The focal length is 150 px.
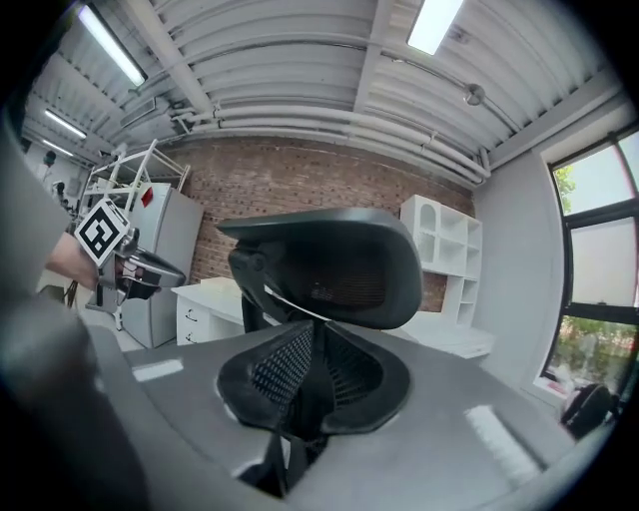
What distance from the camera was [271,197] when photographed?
58.87 inches

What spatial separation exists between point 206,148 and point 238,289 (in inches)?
77.02

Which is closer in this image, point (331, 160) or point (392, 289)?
point (392, 289)

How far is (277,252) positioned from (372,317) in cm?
14.0

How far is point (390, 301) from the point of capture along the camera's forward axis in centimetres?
15.8

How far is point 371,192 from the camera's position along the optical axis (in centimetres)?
152.0

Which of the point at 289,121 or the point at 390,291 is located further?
the point at 289,121

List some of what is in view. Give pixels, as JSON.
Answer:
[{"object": "headrest", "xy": [328, 264]}]

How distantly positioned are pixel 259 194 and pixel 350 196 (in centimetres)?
97.4

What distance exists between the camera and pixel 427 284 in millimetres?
1449

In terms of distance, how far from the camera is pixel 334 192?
151.1 cm

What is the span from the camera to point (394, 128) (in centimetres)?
113.0

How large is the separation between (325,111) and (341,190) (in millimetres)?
805

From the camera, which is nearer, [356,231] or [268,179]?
[356,231]

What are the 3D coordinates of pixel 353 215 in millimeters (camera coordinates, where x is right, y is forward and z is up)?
(23, 97, 23)

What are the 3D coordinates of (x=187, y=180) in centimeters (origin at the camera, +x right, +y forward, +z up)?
(-172.8, 150.3, 91.8)

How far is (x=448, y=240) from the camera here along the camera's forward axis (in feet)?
3.874

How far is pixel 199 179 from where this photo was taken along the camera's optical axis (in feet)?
4.938
